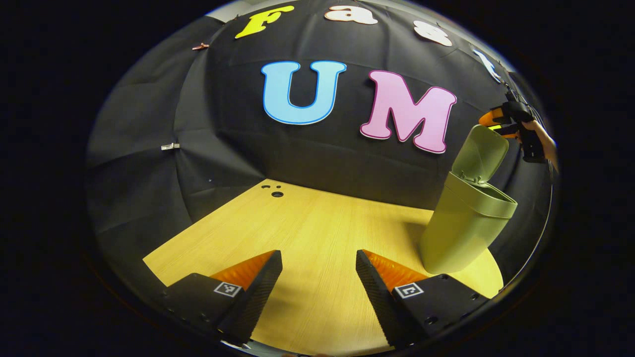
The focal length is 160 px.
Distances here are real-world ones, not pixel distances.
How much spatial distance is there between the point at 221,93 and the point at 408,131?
85.4 centimetres

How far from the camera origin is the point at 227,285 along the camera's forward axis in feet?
0.219

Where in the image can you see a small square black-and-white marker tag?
(227,289)

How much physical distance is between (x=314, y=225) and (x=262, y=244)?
0.187 metres

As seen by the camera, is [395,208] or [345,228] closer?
[345,228]

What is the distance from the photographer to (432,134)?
0.469 m

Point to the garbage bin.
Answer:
[461,233]

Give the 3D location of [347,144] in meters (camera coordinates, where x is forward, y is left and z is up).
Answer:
(0.584, -0.109, 0.172)

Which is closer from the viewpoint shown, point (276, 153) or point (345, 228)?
point (345, 228)

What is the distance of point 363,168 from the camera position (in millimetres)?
623

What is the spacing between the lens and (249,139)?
65.0 cm

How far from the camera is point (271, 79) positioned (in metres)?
0.492

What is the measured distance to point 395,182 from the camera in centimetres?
62.0

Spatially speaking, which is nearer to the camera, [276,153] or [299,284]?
[299,284]

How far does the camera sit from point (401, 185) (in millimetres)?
619

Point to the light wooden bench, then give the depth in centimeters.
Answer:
[317, 223], 51.7 centimeters

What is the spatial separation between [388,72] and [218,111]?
0.776m

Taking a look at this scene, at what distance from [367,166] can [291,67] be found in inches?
22.15

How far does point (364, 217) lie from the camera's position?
22.90 inches

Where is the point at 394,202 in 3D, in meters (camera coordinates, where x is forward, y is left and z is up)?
(0.672, -0.350, -0.100)
